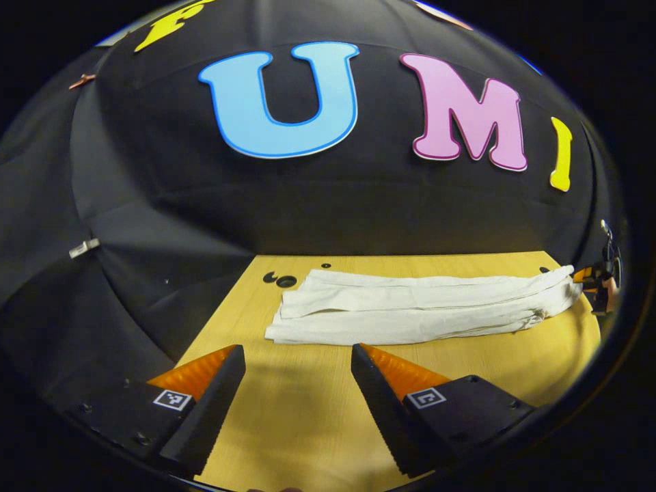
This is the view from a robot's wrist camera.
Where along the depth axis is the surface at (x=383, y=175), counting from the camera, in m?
0.434 m
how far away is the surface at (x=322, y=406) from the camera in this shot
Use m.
0.238 m
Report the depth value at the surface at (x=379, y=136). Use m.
0.375 m
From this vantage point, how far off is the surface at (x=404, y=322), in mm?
393 mm
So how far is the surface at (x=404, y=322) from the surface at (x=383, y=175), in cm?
34.4 cm
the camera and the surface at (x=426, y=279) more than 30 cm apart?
Yep
